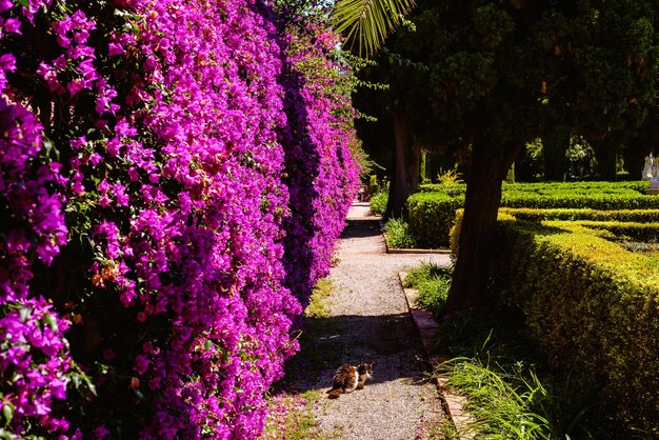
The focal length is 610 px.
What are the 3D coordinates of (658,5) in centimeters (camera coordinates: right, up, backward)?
(357, 232, -659)

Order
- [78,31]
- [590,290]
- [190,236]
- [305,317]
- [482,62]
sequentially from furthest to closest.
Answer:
1. [305,317]
2. [482,62]
3. [590,290]
4. [190,236]
5. [78,31]

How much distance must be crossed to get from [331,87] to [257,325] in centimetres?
501

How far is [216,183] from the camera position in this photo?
294 centimetres

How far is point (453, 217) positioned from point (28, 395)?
13221 mm

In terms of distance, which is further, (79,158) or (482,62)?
(482,62)

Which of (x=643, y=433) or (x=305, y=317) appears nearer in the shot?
(x=643, y=433)

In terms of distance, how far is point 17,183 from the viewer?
148 cm

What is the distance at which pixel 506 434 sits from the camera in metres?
4.34

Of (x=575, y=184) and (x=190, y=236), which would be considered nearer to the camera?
(x=190, y=236)

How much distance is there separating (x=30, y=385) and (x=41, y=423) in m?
0.29

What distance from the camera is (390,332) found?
7.84m

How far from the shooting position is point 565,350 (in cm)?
534

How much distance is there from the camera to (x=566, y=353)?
5324 millimetres

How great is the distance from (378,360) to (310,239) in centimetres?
154

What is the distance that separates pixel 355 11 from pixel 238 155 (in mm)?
3063

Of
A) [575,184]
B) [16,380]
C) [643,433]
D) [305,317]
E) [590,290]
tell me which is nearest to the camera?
[16,380]

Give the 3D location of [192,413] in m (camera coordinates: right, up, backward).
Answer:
(-0.59, -0.83, -2.61)

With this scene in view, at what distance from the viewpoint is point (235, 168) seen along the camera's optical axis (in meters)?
3.85

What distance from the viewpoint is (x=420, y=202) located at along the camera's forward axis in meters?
14.7

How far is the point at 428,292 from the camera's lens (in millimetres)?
8938

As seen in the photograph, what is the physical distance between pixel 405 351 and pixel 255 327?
3132mm

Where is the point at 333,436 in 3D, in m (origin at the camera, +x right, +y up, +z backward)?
(0.03, -1.72, -4.84)
